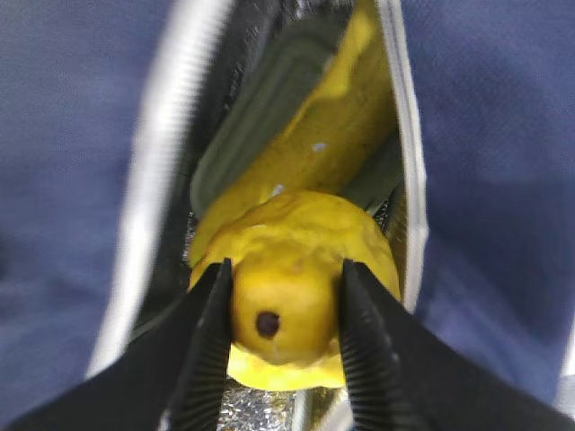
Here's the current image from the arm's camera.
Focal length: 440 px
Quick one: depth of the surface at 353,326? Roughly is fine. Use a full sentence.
The surface at 353,326 appears at a camera distance of 100 mm.
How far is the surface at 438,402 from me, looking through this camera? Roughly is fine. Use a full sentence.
From where the picture was taken, the surface at 438,402 is about 61 mm away.
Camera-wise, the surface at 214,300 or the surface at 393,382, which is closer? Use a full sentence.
The surface at 214,300 and the surface at 393,382 differ in depth, and the closer of them is the surface at 393,382.
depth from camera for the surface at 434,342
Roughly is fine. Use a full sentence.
The surface at 434,342 has a depth from the camera of 80 mm.
